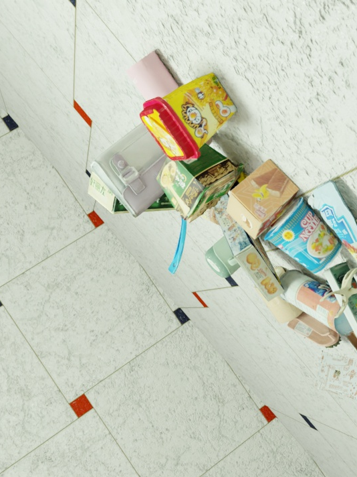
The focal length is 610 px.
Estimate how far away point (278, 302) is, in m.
1.384
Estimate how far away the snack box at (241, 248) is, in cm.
126.1
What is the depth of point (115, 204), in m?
1.379
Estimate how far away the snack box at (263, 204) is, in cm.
107.5
